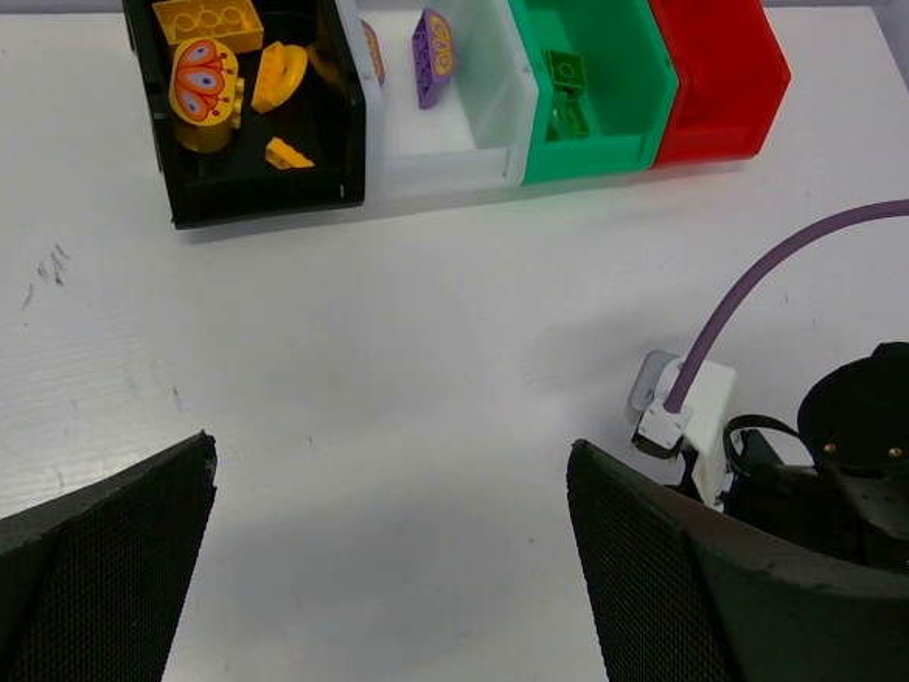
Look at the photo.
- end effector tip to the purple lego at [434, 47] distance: 0.384 metres
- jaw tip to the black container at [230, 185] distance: 0.268 metres
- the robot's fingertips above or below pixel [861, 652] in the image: above
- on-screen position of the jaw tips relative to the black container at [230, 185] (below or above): below
